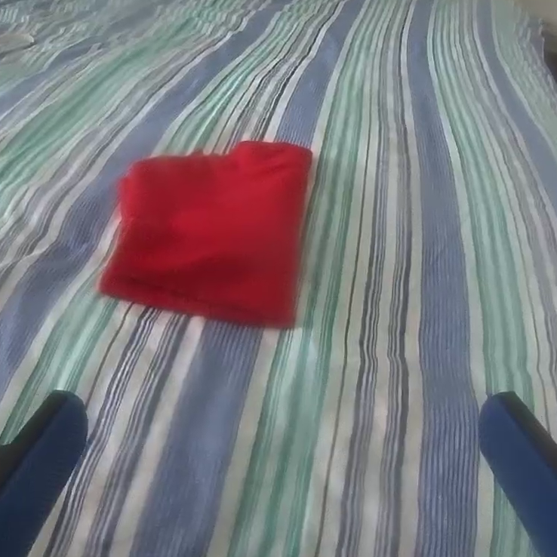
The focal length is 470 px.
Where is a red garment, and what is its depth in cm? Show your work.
Pixel: (208, 235)
Opposite edges: (122, 218), (299, 237)
Span in the image = √((299 - 122)² + (237 - 218)²) = 178 px
Actual span ≈ 18.8 cm
Distance = focal length × actual span / span in the image = 470 × 18.8 / 178 = 49.6 cm
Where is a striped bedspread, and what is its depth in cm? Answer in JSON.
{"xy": [280, 530], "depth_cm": 29.2}
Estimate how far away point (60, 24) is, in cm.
97.9
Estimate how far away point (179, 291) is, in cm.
42.0
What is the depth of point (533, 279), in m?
0.477
